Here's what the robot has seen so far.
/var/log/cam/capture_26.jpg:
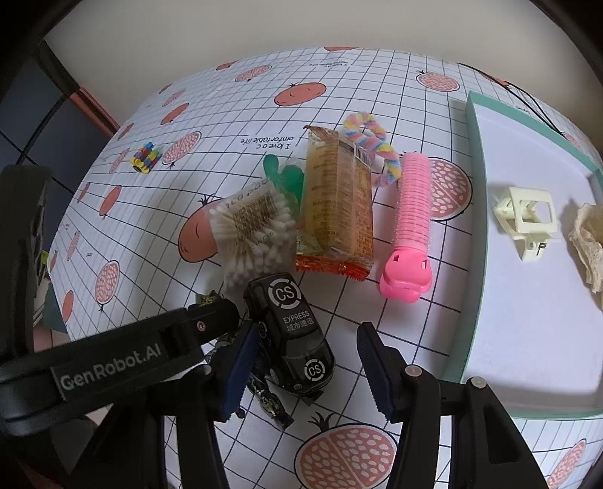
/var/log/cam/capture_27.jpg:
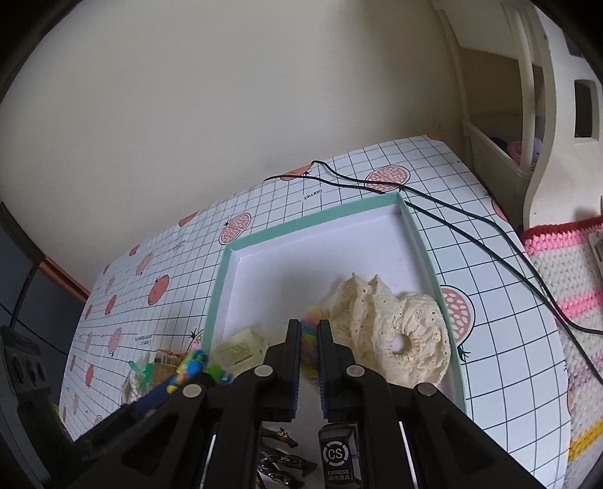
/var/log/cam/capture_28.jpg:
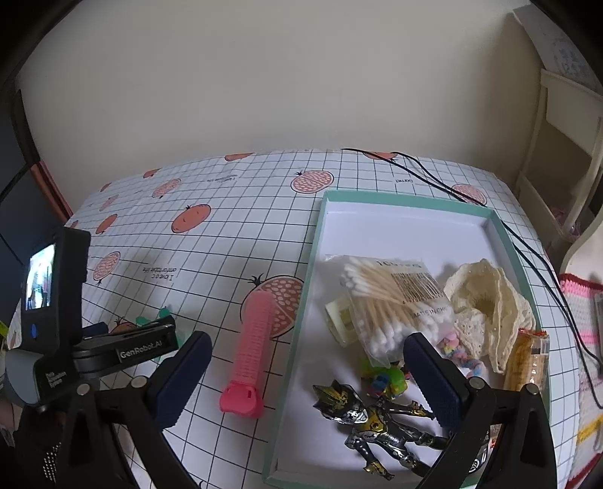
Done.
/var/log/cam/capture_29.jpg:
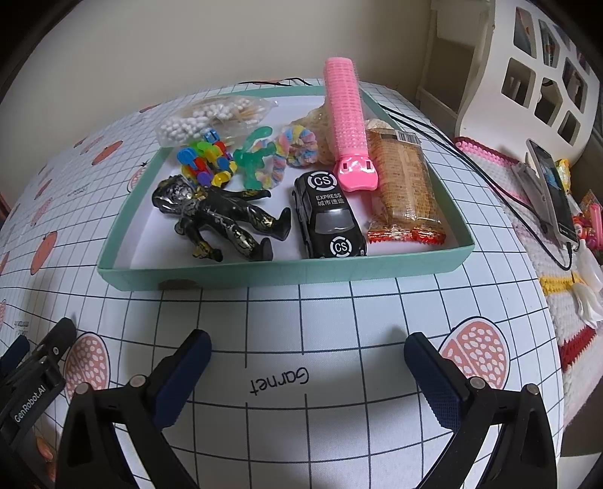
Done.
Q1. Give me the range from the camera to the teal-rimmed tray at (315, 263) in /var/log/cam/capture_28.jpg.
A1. 0.22 m.

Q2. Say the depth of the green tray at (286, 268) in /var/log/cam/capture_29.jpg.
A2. 0.11 m.

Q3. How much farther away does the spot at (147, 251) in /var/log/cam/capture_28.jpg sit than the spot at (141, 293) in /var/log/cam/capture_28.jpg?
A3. 0.05 m.

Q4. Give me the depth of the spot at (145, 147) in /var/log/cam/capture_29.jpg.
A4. 0.24 m.

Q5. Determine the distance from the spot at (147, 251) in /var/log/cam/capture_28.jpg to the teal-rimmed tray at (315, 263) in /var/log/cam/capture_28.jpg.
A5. 0.26 m.

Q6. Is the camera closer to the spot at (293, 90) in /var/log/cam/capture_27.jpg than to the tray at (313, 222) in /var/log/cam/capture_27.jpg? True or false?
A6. False.

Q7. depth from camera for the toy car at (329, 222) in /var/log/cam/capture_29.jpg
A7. 0.12 m.

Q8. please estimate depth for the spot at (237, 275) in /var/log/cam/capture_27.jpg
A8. 0.30 m.

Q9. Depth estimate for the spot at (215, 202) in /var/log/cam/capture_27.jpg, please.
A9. 0.48 m.

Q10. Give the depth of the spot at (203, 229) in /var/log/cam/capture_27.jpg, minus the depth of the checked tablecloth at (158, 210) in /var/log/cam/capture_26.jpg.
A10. 0.20 m.

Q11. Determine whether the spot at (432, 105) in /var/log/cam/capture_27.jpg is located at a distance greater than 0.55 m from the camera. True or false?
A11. False.

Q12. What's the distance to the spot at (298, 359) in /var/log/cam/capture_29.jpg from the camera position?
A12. 0.11 m.

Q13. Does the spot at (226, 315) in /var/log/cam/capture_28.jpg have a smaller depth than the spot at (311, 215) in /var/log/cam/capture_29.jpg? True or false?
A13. False.

